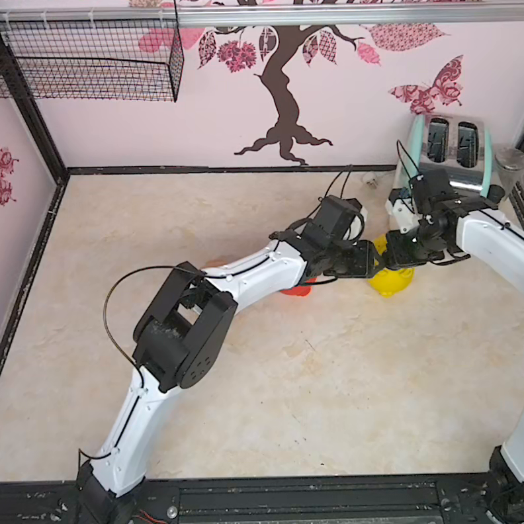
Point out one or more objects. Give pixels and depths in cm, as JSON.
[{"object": "black wire basket", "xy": [0, 59], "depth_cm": 99.2}, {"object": "glass jar behind toaster", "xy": [507, 165], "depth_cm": 104.4}]
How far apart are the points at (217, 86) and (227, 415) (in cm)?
69.6
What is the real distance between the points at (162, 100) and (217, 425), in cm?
59.2
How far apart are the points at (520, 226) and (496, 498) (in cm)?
63.9
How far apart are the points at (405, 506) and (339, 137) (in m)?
0.82
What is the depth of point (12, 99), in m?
1.06
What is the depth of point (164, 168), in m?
1.27
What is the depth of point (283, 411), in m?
0.85
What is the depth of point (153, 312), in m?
0.58
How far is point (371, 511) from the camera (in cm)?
76.2
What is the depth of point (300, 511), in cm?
76.1
